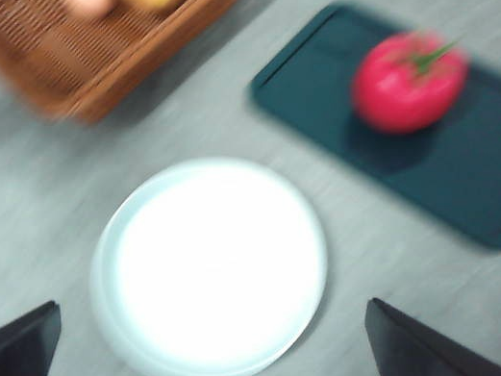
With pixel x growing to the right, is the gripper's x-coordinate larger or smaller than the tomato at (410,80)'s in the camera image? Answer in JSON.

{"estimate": "smaller"}

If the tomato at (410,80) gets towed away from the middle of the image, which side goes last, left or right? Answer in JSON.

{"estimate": "left"}

